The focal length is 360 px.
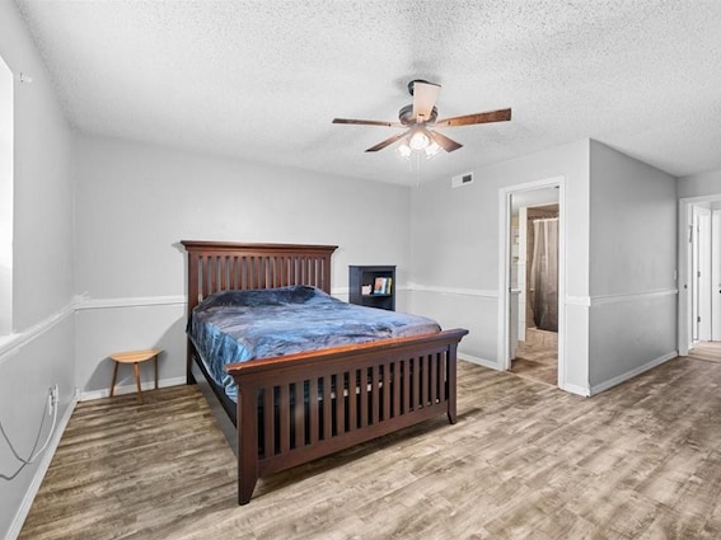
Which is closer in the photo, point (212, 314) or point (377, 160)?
point (212, 314)

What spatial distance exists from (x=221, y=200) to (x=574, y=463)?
153 inches

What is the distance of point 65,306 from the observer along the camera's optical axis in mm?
2835

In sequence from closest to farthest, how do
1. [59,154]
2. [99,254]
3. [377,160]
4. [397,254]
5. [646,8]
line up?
[646,8] < [59,154] < [99,254] < [377,160] < [397,254]

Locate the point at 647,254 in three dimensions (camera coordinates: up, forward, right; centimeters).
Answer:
(18, 413, 332)

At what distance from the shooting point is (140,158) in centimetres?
357

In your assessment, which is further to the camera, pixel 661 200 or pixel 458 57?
pixel 661 200

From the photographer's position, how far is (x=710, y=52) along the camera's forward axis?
1960 mm

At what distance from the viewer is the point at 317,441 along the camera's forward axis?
214cm

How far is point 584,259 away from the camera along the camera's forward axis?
335cm

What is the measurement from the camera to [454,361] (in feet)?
8.99

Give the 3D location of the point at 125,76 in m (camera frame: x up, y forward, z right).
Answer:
(1.24, 2.33, -1.51)

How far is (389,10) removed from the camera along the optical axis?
1685 millimetres

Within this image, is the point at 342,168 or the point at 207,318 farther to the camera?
the point at 342,168

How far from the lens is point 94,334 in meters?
3.38

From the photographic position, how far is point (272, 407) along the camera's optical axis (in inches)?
77.7

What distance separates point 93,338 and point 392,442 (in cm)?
289

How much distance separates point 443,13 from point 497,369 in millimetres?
3641

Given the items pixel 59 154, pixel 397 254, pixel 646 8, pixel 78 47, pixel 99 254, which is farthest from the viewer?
pixel 397 254

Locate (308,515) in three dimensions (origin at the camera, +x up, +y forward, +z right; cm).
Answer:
(-120, 177, -25)

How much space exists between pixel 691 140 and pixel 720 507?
3094 millimetres

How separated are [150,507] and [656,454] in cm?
301

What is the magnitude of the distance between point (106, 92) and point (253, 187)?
1.74m
